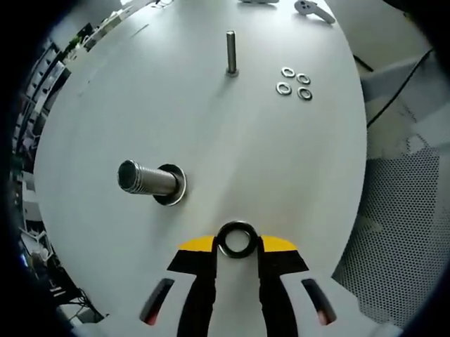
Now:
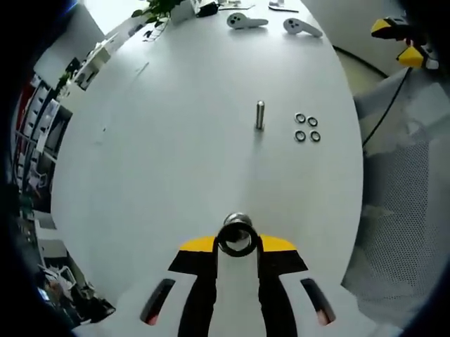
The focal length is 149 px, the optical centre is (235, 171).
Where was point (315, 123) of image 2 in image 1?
[307, 81]
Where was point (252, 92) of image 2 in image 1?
[238, 45]
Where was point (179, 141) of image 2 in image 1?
[144, 85]
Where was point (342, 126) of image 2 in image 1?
[344, 97]
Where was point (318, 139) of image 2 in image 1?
[309, 98]
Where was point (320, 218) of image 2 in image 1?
[299, 204]
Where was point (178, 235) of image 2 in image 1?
[111, 187]
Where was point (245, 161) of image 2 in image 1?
[204, 105]
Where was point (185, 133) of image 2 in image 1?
[153, 77]
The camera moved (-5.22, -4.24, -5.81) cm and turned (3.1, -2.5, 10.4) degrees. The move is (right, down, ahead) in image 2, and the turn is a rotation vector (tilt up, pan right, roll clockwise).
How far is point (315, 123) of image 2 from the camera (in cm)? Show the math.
Match in image 1: (307, 81)
Lens distortion: too large to triangulate
Estimated depth ≈ 21.2 cm
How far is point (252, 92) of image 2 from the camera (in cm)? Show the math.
Match in image 1: (238, 45)
Lens distortion: too large to triangulate
Estimated depth ≈ 23.7 cm
